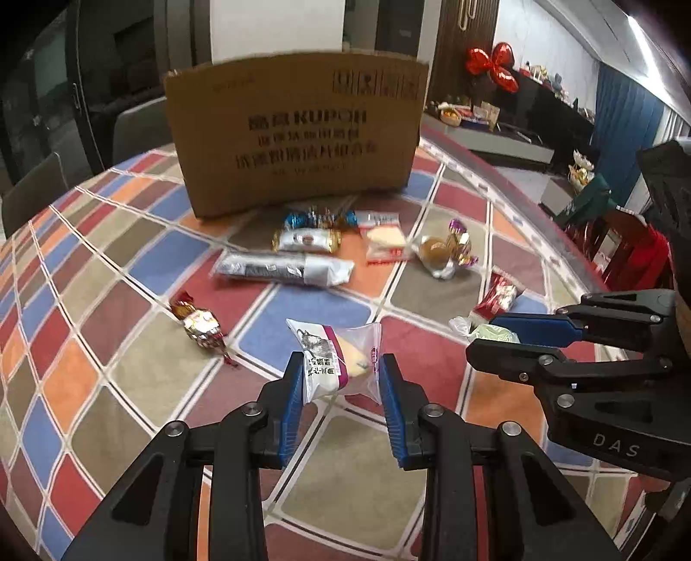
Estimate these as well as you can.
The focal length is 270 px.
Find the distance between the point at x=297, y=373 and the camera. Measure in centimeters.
It's about 10.2 cm away.
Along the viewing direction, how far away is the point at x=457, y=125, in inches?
Somewhere near 66.4 in.
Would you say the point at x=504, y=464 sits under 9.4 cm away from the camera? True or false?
True.
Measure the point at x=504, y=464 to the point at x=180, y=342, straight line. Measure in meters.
Roughly 0.189 m in a straight line.
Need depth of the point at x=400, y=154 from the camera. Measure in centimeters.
Looks like 23.9 cm.
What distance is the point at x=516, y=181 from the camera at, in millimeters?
2059 mm from the camera.
